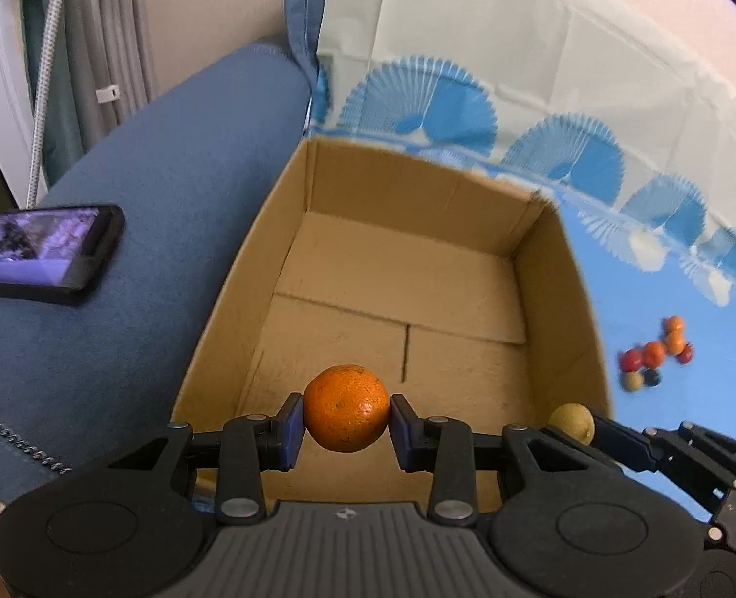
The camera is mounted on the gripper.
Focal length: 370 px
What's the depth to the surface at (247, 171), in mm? 329
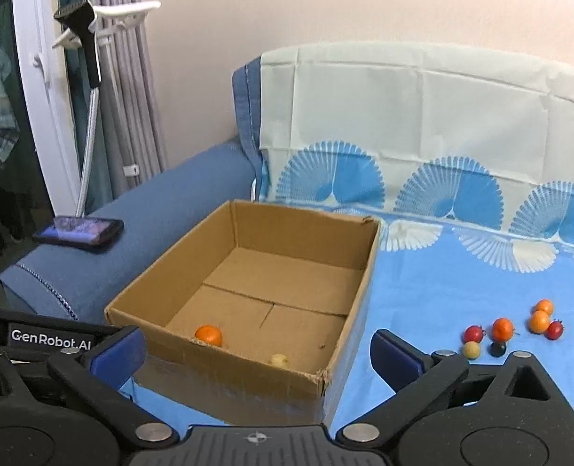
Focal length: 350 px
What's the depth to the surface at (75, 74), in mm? 846
